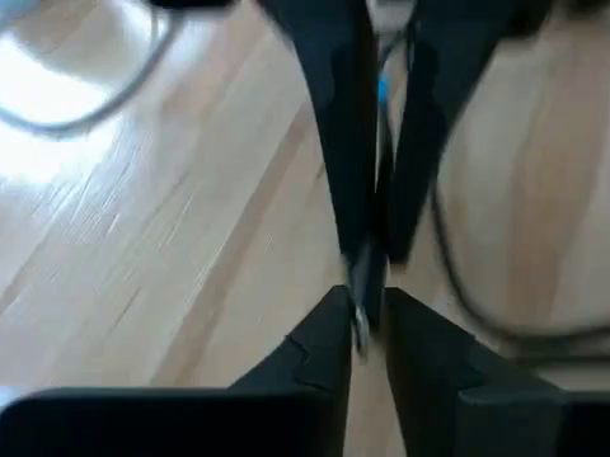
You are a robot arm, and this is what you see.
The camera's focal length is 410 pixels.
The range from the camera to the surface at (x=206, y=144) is 8.1 in.
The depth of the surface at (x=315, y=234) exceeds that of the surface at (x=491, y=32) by 3.0 in.
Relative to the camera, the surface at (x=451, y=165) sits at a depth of 6.9 in.
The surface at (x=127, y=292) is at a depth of 6.9 in.
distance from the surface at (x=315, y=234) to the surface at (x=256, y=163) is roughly 1.9 in
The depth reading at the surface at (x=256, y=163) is 7.7 in.
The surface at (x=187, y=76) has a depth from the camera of 9.0 in.
